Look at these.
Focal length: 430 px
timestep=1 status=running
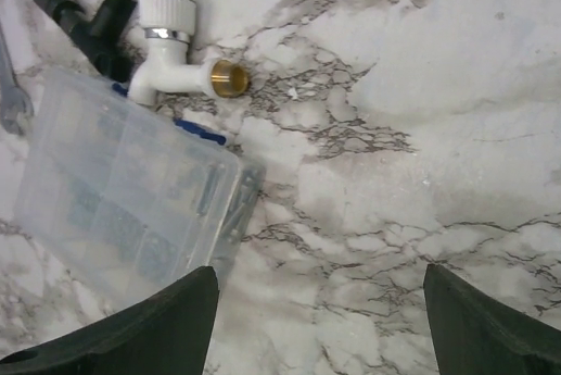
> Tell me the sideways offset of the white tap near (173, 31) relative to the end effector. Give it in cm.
Left: 10.8 centimetres
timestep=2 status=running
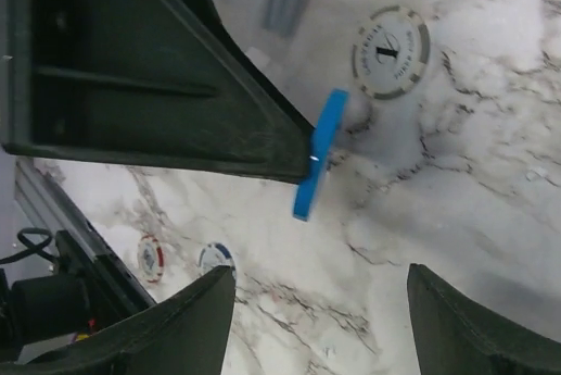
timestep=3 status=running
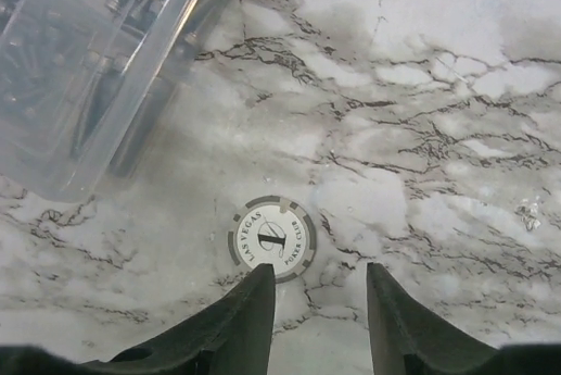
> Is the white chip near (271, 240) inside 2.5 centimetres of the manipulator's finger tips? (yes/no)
No
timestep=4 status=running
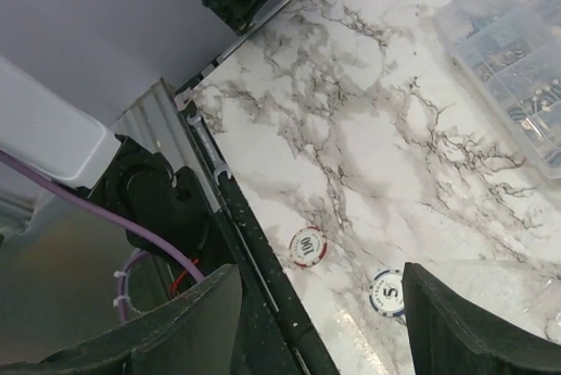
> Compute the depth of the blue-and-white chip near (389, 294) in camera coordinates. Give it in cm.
35.6 centimetres
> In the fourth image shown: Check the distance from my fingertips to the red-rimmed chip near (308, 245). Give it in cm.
26.1 centimetres
